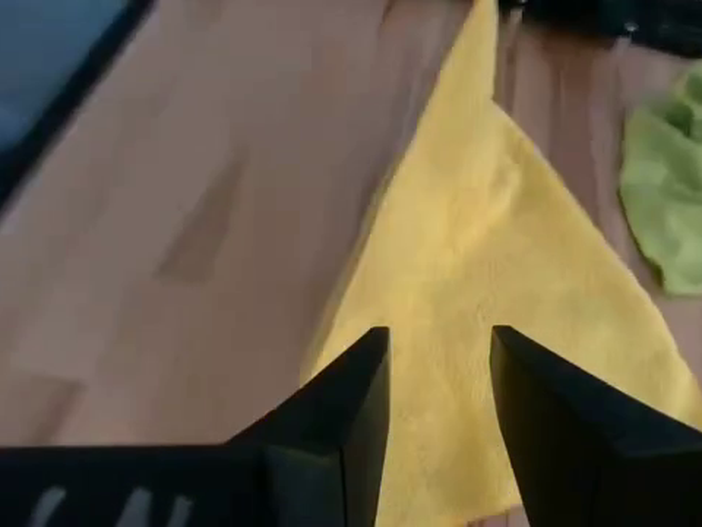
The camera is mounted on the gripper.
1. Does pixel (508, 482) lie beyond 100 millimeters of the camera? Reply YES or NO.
YES.
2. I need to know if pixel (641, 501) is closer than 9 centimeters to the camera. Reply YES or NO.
YES.
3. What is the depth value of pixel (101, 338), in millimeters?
Around 255 millimeters.
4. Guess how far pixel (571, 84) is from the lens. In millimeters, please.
Approximately 369 millimeters.
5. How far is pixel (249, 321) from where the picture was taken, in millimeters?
The camera is 265 millimeters from pixel (249, 321).
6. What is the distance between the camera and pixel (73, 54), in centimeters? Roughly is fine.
Roughly 34 centimeters.
